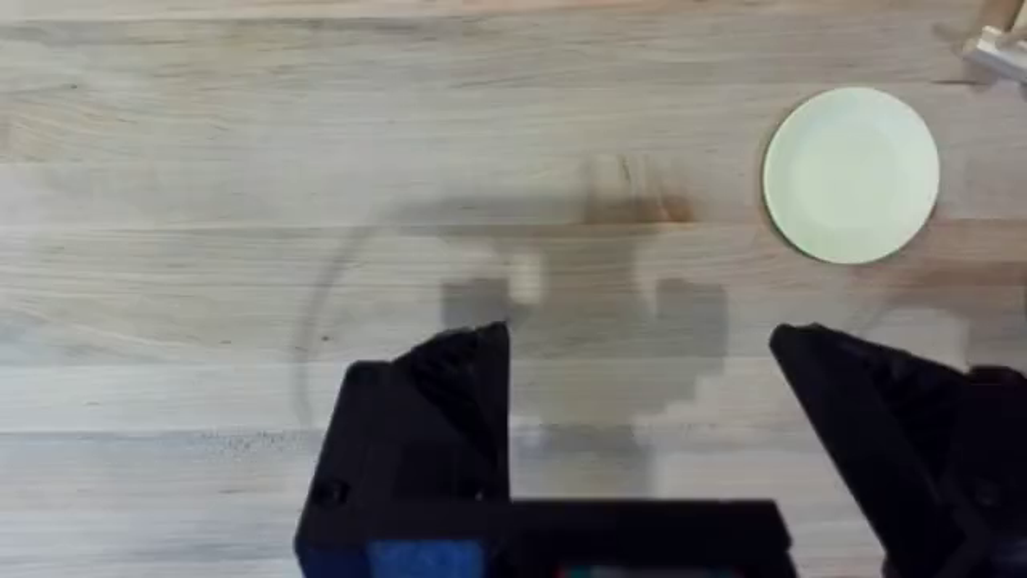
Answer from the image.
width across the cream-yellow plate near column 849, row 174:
11.8 cm
